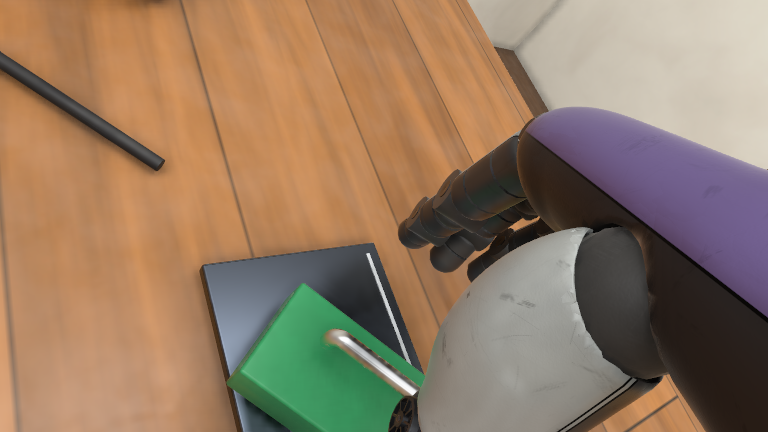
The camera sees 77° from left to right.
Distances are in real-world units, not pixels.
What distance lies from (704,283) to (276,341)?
23.6cm

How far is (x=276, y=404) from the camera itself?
10.84 inches

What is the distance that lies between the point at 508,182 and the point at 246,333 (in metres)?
0.190

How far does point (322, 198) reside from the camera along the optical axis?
16.14 inches

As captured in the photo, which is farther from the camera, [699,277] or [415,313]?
[415,313]

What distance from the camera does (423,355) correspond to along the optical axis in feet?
1.257

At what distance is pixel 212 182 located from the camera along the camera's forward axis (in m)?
0.363

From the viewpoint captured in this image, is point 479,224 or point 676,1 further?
point 676,1

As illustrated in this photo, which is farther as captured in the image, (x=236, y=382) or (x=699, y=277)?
(x=236, y=382)

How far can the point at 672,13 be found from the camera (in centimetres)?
193.5

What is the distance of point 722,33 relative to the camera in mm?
1807

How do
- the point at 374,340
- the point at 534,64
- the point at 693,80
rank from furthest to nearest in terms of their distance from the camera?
the point at 534,64 > the point at 693,80 > the point at 374,340

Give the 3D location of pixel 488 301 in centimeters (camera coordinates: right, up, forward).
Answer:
(2.9, -2.4, 13.5)

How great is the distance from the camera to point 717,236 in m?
0.098

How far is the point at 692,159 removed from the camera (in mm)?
121

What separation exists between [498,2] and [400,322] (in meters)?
2.122

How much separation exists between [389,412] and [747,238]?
0.246 meters

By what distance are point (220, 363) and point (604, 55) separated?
90.34 inches

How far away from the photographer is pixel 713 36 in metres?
1.830

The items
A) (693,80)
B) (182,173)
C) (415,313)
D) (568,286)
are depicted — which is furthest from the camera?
(693,80)

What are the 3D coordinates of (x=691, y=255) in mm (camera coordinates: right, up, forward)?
(63, -8, 100)

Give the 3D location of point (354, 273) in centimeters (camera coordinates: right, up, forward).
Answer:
(-2.3, -4.4, 37.6)

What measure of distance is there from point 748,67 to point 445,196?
2.018 m
